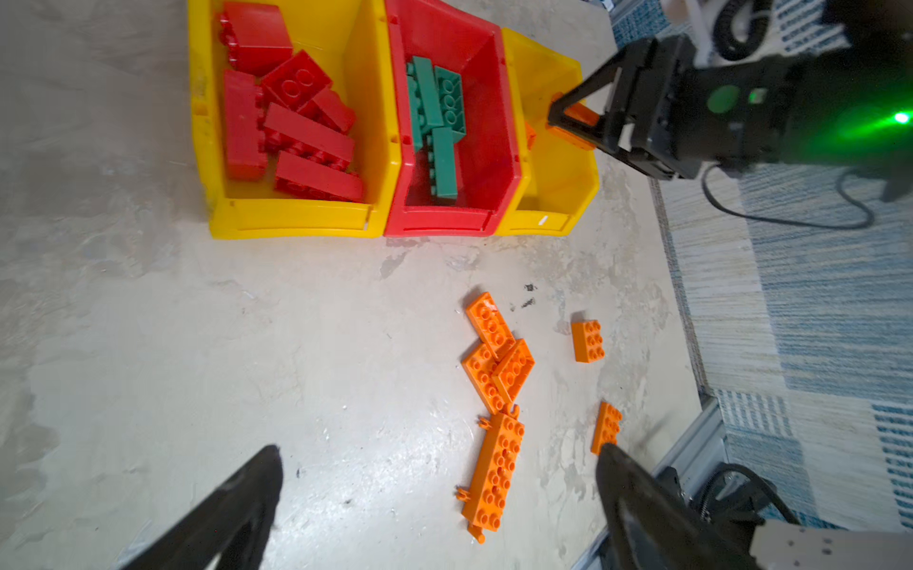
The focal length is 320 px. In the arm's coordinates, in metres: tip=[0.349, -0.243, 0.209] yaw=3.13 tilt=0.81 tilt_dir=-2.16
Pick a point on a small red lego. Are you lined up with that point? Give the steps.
Small red lego: pixel (245, 139)
Going straight down, the gripper lands at: (315, 383)
Error right in the image ≈ -0.063 m
Error up in the image ≈ 0.160 m
Image right, in the arm's axes = (cos(yaw), sin(yaw)) = (cos(3.13), sin(3.13)) = (-1.000, 0.012)
Image up, in the arm's axes = (-sin(yaw), cos(yaw)) = (-0.012, -1.000)
Move = error right · image right + error up · image up = -0.063 · (-1.000, 0.012) + 0.160 · (-0.012, -1.000) = (0.061, -0.161) m
Goal = tip + move = (0.349, -0.243) + (0.061, -0.161) = (0.410, -0.404) m
Length of the move = √(0.061² + (-0.161)²) = 0.172 m
Lined up (within 0.02 m)? 0.172 ≥ 0.02, so no
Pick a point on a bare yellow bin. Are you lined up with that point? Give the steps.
Bare yellow bin: pixel (340, 30)
Going straight down, the gripper lands at: (315, 383)
Error right in the image ≈ -0.004 m
Error up in the image ≈ 0.273 m
Image right, in the arm's axes = (cos(yaw), sin(yaw)) = (cos(3.13), sin(3.13)) = (-1.000, 0.012)
Image up, in the arm's axes = (-sin(yaw), cos(yaw)) = (-0.012, -1.000)
Move = error right · image right + error up · image up = -0.004 · (-1.000, 0.012) + 0.273 · (-0.012, -1.000) = (0.001, -0.273) m
Goal = tip + move = (0.349, -0.243) + (0.001, -0.273) = (0.350, -0.516) m
Length of the move = √(0.001² + (-0.273)²) = 0.273 m
Lined up (within 0.02 m)? 0.273 ≥ 0.02, so no
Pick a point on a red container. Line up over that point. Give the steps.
Red container: pixel (435, 32)
Going straight down, the gripper lands at: (315, 383)
Error right in the image ≈ 0.073 m
Error up in the image ≈ 0.287 m
Image right, in the arm's axes = (cos(yaw), sin(yaw)) = (cos(3.13), sin(3.13)) = (-1.000, 0.012)
Image up, in the arm's axes = (-sin(yaw), cos(yaw)) = (-0.012, -1.000)
Move = error right · image right + error up · image up = 0.073 · (-1.000, 0.012) + 0.287 · (-0.012, -1.000) = (-0.076, -0.286) m
Goal = tip + move = (0.349, -0.243) + (-0.076, -0.286) = (0.273, -0.529) m
Length of the move = √((-0.076)² + (-0.286)²) = 0.296 m
Already lined up (within 0.02 m)? 0.296 ≥ 0.02, so no
